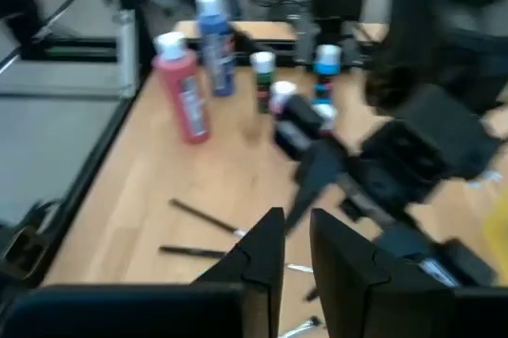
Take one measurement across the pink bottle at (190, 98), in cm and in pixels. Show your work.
Physical size ≈ 16.3 cm
Opposite edges: (163, 34), (207, 138)
Size in the image = √((207 − 163)² + (138 − 34)²) = 113 px
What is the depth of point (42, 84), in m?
1.967
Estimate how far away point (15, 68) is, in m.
2.082
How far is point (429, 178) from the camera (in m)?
0.197
